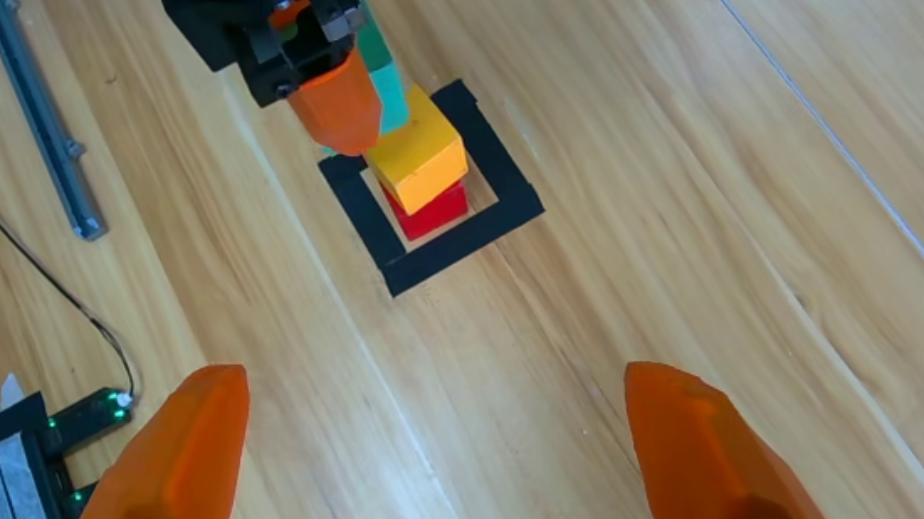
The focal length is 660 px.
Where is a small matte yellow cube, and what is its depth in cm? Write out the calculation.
Location: (417, 160)
Opposite edges: (378, 180), (448, 122)
Size in the image = √((448 - 378)² + (180 - 122)²) = 91 px
Actual size ≈ 4.3 cm
Distance from the camera = focal length × actual size / size in the image = 660 × 4.3 / 91 = 31.2 cm
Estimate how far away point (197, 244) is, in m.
0.417
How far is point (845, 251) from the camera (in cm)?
34.9
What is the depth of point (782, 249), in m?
0.355
